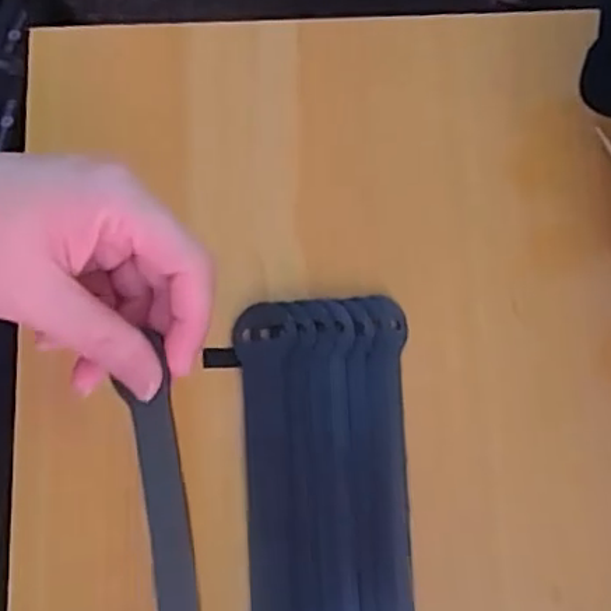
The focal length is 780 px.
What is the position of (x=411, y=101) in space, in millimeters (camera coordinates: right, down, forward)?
(53, -102, 387)

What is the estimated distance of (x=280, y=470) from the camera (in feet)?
1.067

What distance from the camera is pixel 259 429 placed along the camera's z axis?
1.072 feet

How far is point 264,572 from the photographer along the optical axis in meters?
0.315

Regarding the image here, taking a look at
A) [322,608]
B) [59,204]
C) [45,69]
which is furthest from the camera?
[45,69]

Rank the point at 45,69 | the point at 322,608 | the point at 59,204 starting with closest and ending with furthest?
1. the point at 59,204
2. the point at 322,608
3. the point at 45,69

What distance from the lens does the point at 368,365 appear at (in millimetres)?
323

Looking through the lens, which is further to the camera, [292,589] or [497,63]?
[497,63]

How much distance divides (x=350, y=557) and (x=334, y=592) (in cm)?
1.4

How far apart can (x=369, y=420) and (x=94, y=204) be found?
0.466ft

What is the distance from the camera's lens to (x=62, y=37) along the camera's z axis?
360 millimetres

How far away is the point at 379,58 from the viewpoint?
14.74 inches

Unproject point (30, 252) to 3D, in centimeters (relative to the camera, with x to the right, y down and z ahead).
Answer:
(-9.1, -1.8, 25.9)

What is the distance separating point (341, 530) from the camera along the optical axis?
317 millimetres

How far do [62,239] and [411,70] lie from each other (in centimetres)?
20.1

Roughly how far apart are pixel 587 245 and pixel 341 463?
0.175 meters

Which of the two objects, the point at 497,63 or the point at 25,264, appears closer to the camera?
the point at 25,264

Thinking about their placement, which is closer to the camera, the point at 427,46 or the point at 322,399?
the point at 322,399

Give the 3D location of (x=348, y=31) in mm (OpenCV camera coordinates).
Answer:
(20, -129, 366)

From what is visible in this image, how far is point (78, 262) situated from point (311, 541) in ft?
0.475

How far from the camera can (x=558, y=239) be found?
0.398 m

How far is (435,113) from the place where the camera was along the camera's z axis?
1.277 ft

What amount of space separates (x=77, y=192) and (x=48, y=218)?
0.013m
